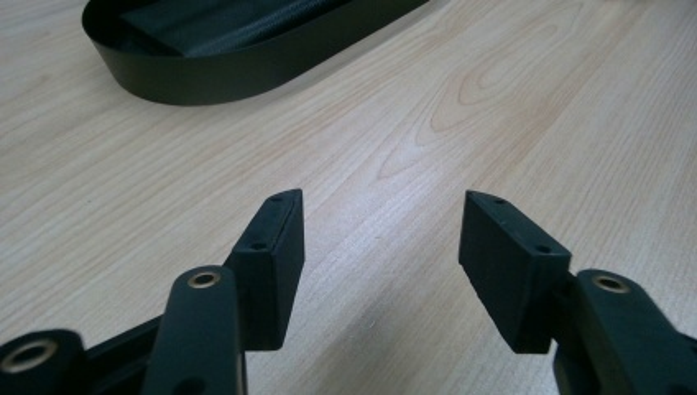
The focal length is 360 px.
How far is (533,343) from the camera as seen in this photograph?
7.4 centimetres

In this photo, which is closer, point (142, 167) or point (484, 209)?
point (484, 209)

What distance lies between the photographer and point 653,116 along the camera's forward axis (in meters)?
0.198

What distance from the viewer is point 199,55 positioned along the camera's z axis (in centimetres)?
20.8

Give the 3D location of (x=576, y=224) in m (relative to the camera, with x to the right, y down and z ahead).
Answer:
(0.100, 0.012, 0.154)

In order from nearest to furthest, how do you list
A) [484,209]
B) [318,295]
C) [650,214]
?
[484,209], [318,295], [650,214]

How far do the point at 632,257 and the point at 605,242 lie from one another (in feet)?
0.034

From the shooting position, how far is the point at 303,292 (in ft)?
0.449

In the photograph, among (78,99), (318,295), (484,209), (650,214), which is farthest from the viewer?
(78,99)

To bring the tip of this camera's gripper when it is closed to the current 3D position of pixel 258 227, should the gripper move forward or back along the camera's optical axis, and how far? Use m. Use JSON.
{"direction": "back", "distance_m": 0.032}

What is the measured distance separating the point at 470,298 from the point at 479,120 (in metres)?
0.106

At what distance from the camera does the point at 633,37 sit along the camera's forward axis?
0.250 meters

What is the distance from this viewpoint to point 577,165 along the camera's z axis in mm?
176

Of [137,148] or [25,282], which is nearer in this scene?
[25,282]

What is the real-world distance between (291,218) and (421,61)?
187mm

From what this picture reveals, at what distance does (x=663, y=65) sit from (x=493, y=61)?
0.350 ft

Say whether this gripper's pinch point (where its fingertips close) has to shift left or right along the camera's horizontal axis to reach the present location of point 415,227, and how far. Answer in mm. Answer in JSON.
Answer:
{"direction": "right", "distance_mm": 19}

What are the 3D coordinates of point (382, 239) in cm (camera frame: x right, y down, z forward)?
(1.5, 1.8, 15.1)

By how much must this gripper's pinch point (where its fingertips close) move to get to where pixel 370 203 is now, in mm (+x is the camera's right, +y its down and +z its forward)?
(0, -4, 50)

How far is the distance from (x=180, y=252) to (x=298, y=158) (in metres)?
0.071

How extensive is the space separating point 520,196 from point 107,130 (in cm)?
21.9

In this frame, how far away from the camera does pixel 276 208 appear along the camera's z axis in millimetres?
89

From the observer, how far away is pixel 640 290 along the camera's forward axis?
0.062 meters

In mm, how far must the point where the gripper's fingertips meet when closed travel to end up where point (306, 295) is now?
47

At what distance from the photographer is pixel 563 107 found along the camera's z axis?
20.4cm

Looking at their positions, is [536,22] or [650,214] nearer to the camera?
[650,214]

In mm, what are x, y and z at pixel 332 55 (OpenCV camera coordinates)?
(-9, -95, 239)
